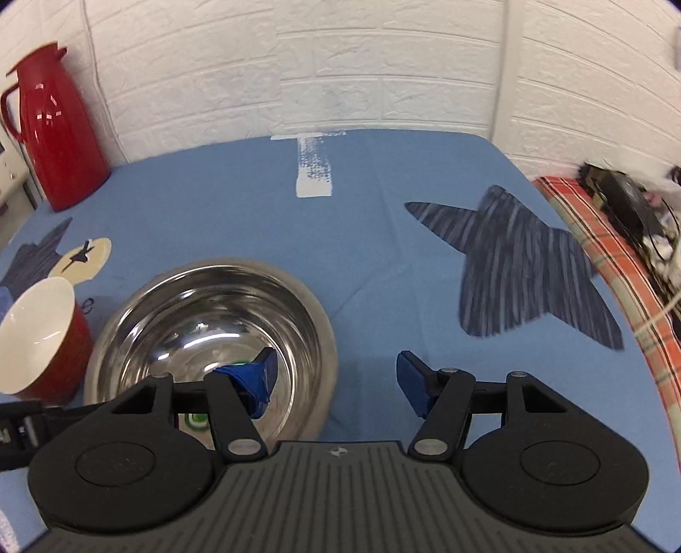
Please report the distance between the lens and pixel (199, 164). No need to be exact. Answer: 17 inches
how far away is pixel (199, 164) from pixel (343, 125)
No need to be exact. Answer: 9 inches
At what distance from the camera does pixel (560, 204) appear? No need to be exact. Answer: 19 inches
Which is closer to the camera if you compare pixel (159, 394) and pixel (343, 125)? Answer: pixel (159, 394)
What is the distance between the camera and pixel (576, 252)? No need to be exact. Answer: 10 inches
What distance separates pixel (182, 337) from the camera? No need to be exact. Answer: 6 inches
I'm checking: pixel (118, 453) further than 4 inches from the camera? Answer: no
